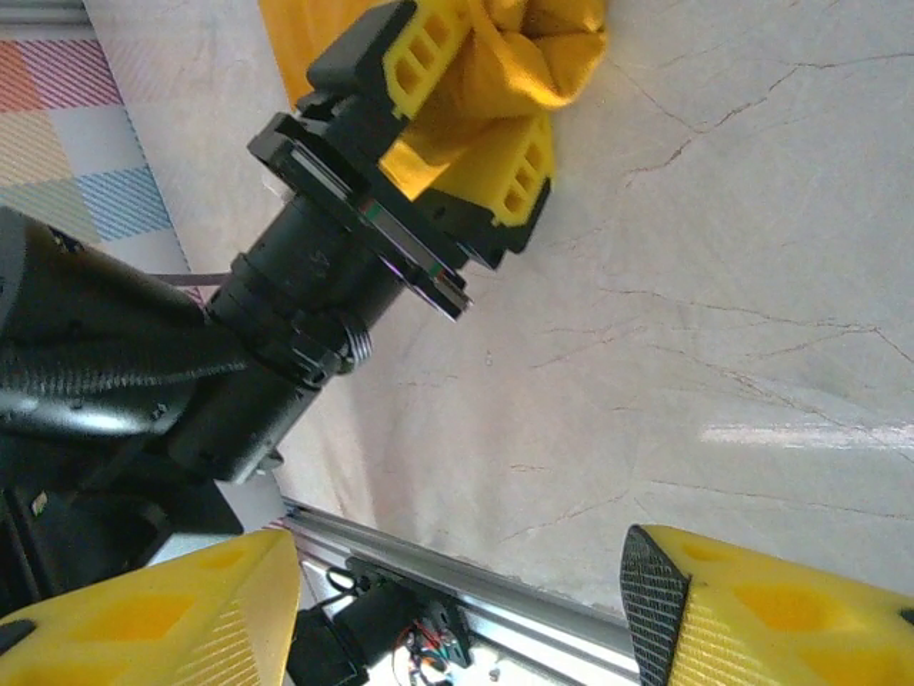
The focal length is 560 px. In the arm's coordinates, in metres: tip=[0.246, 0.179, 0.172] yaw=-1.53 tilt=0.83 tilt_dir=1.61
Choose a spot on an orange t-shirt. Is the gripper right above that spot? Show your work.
Orange t-shirt: at (550, 49)
Where the gripper would land: (807, 301)
Error right in the picture ≈ -0.106 m
Error up in the picture ≈ 0.079 m
Picture right, in the arm's axes = (cos(yaw), sin(yaw)) = (cos(-1.53), sin(-1.53)) = (0.041, -0.999)
Picture up, in the arm's axes = (-sin(yaw), cos(yaw)) = (0.999, 0.041)
Move = error right × picture right + error up × picture up = -0.106 × (0.041, -0.999) + 0.079 × (0.999, 0.041) = (0.075, 0.109) m
New position = tip + move = (0.246, 0.179) + (0.075, 0.109) = (0.321, 0.288) m
Length of the move = √(0.075² + 0.109²) = 0.132 m
Lined up (within 0.02 m)? 0.132 ≥ 0.02, so no
